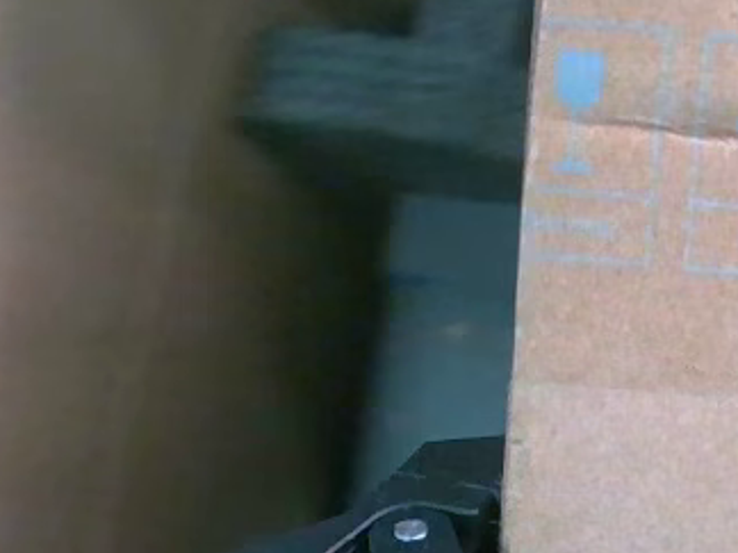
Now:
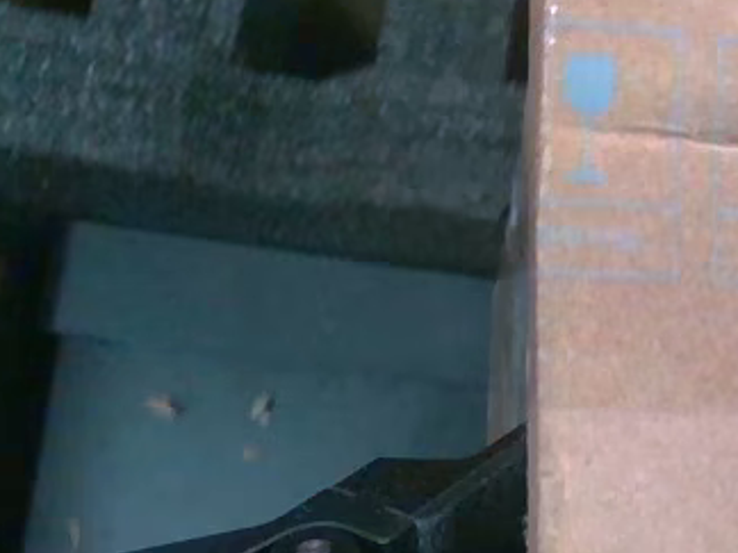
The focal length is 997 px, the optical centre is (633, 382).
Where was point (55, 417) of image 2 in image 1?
[385, 338]
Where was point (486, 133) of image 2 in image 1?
hidden
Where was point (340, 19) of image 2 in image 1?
hidden
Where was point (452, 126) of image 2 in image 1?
hidden
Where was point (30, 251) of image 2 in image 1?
[372, 216]
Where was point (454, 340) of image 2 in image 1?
hidden
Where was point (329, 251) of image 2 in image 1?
hidden
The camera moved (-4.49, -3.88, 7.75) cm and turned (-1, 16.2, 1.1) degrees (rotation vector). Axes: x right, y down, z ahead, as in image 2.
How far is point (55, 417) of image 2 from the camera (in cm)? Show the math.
In image 1: (385, 338)
Lens distortion: small
Corrected for the turn = (385, 338) rotated by (1, -16.2, -1.1) degrees = (52, 322)
Parallax in y = 322 - 417 = -95 px
Pixels from centre = 322 - 382 = -60 px
Depth = (focal length * move down - pixels from centre * move ahead) / parallax = (997 * (-3.88) - (-60) * 7.75) / (-95) = (-3868.36 - (-465)) / (-95) = -3403.36 / (-95) = 35.8 cm
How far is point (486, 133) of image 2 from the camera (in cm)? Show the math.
In image 1: hidden, so can't triangulate
Depth ~ 29.6 cm
